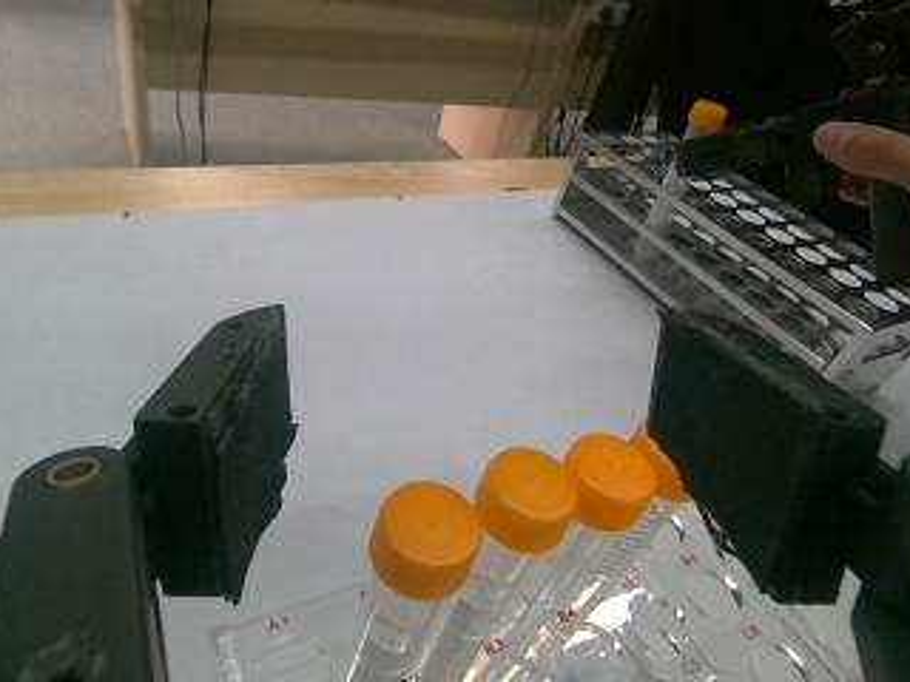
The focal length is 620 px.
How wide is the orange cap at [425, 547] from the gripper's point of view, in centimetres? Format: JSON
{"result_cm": 2.0}
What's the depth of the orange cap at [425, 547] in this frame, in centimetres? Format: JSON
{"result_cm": 11.5}
